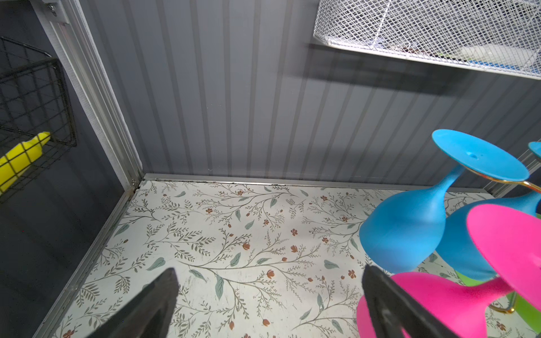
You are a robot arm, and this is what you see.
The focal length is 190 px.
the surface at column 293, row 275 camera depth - 37.8 cm
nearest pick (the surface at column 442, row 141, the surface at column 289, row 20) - The surface at column 442, row 141
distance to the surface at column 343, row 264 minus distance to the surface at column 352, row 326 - 7.8 cm
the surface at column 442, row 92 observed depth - 45.8 cm
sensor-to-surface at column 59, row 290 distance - 34.4 cm
